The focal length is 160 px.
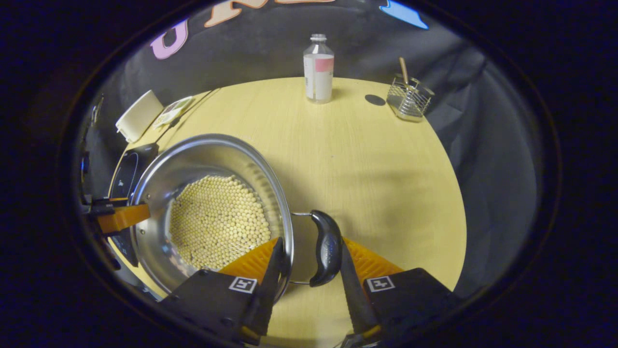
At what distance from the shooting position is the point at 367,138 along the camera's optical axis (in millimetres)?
293

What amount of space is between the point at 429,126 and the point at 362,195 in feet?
1.181

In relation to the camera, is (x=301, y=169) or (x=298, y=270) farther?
(x=301, y=169)

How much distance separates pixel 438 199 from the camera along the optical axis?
23.1 centimetres

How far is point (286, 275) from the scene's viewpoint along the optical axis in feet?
0.377

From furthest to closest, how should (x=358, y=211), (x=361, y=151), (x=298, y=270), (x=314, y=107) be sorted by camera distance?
(x=314, y=107), (x=361, y=151), (x=358, y=211), (x=298, y=270)

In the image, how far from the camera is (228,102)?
1.136ft

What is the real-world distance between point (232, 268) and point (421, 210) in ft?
0.953

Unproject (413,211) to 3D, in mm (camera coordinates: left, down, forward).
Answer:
(-180, 67, 221)

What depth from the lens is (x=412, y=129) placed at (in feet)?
1.055

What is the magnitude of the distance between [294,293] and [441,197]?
0.332 m

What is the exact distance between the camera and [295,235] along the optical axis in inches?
8.02

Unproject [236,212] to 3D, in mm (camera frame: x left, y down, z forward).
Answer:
(114, 62, 216)

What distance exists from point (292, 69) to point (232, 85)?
0.218m

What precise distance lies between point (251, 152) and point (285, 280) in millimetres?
161

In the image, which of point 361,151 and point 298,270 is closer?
point 298,270

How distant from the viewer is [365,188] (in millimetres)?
240

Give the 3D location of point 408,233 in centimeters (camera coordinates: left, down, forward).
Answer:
(-16.1, 10.4, 20.3)

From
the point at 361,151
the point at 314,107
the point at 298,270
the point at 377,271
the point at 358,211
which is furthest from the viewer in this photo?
the point at 314,107

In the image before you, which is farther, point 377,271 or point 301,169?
point 301,169

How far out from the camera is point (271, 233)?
201mm

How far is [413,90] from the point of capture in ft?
0.846

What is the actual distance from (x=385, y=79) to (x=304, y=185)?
0.506 meters
